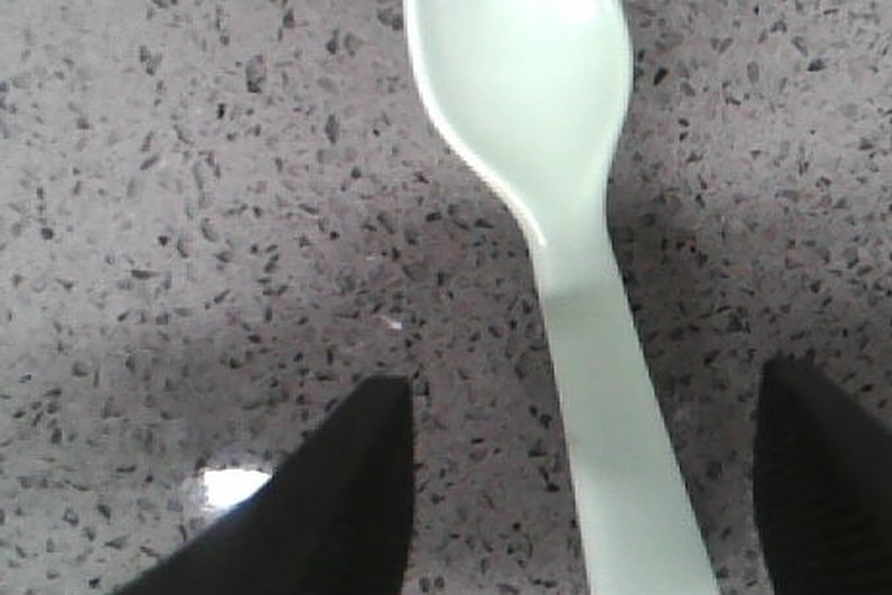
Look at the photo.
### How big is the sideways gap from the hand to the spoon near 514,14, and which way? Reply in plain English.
0.4 inches left, roughly.

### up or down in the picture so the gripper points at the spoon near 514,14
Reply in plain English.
The answer is up.

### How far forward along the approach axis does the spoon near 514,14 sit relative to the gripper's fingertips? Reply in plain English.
1.5 inches along the approach axis.

